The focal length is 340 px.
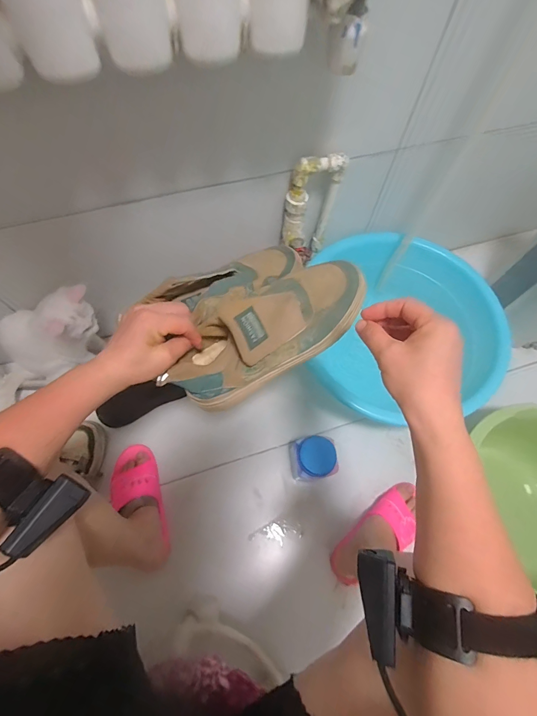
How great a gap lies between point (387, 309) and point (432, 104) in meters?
0.46

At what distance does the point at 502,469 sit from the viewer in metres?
0.85

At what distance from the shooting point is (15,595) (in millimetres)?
318

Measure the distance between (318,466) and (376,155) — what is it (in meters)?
0.59

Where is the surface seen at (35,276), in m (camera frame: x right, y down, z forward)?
(-0.421, -0.146, 0.608)

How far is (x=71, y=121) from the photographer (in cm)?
45.2

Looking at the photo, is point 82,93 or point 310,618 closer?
point 82,93

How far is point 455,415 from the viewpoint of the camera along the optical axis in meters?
0.26

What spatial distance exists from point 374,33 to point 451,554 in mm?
613

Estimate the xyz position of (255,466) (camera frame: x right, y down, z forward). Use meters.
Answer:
(-0.029, 0.245, 0.761)

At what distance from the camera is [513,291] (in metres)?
0.79

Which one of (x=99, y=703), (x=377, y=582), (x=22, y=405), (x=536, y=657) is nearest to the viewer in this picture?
(x=536, y=657)

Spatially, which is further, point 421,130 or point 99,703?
point 421,130

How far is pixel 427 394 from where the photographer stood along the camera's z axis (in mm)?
260

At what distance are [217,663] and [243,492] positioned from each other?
0.31 meters

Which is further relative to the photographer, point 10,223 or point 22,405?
point 10,223

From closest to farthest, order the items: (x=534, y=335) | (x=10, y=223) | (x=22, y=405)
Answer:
(x=22, y=405) < (x=10, y=223) < (x=534, y=335)

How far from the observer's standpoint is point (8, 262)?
0.58 m

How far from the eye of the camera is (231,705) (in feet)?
1.37

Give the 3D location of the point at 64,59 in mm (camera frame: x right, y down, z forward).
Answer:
(-181, -265, 299)

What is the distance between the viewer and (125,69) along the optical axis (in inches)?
12.68

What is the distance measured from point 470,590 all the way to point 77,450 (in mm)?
695

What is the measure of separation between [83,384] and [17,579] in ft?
0.64
